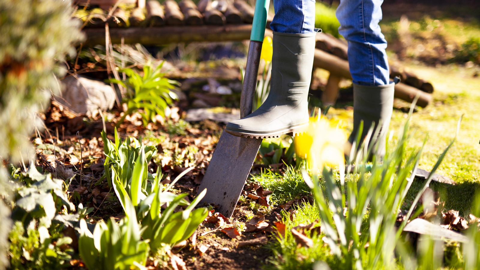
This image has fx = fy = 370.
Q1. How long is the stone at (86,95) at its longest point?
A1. 0.30m

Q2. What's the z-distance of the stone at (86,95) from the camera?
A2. 1.77m

